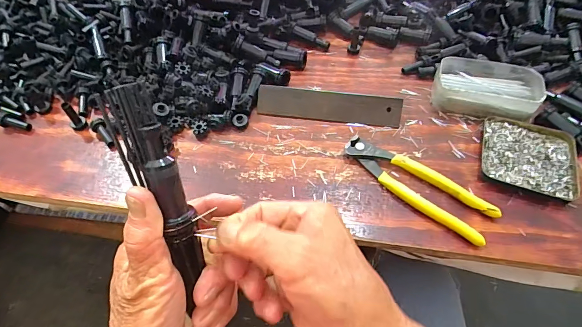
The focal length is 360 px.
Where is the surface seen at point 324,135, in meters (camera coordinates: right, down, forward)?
(0.040, -0.033, 0.425)

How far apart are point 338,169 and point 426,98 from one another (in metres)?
0.163

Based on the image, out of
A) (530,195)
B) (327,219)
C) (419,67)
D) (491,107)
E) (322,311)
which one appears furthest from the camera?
(419,67)

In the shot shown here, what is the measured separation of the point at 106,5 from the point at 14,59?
0.143 meters

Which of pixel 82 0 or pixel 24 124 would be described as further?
pixel 82 0

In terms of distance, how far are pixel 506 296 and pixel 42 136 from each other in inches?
49.42

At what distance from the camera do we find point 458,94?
41.7 cm

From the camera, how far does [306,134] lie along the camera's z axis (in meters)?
0.426

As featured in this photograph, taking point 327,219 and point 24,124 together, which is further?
point 24,124

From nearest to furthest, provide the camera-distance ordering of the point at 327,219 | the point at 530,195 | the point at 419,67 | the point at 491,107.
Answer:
the point at 327,219 → the point at 530,195 → the point at 491,107 → the point at 419,67

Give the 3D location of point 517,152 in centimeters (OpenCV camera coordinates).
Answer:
(25.4, -1.3, 39.9)

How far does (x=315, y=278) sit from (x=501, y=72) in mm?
400

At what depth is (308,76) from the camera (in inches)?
19.08

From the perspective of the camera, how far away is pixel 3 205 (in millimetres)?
1140

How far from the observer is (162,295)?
0.209 meters

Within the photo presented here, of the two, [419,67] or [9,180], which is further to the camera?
[419,67]

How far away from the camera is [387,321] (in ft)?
0.626

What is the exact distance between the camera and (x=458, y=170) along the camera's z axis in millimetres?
393

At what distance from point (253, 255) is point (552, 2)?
56.2cm

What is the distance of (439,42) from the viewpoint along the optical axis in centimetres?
50.0

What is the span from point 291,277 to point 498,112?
358mm

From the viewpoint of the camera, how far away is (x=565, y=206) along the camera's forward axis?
36.3cm

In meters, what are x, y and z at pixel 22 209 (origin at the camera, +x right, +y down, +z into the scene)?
(-0.880, 0.151, 1.163)
